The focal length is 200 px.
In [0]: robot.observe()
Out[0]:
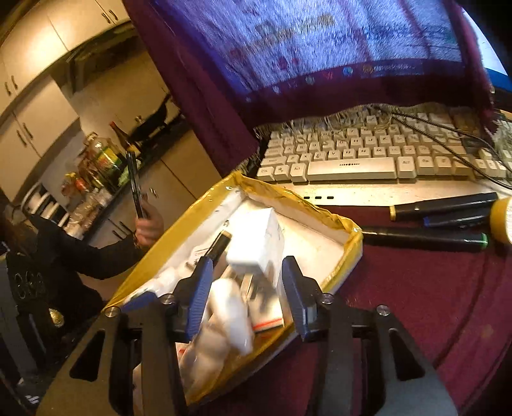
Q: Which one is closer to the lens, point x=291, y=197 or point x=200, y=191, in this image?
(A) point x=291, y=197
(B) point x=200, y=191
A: A
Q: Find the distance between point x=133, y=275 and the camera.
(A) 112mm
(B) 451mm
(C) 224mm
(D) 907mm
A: C
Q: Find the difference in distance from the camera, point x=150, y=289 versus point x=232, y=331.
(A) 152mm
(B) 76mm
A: B
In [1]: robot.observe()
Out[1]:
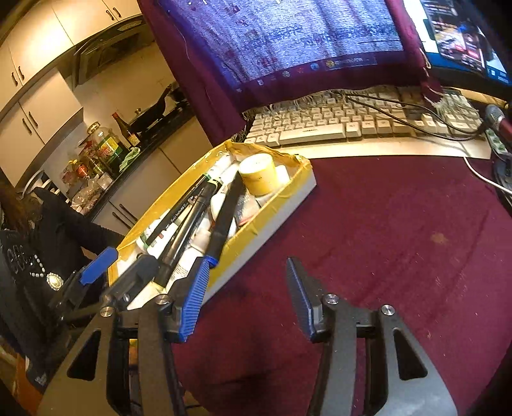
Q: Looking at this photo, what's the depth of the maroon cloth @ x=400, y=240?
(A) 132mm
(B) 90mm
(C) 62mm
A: A
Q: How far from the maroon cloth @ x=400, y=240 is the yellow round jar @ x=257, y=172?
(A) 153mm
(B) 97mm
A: A
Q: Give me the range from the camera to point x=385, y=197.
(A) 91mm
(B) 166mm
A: B
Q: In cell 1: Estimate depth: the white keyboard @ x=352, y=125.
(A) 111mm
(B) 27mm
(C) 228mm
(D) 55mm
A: C
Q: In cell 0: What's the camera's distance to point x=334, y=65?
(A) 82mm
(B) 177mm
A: B
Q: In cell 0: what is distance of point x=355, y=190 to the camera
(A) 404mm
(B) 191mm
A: B
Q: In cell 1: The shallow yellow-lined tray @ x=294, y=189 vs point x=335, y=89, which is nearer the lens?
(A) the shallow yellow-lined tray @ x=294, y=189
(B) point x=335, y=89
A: A
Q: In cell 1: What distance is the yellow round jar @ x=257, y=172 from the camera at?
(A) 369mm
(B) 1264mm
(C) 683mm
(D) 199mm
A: D
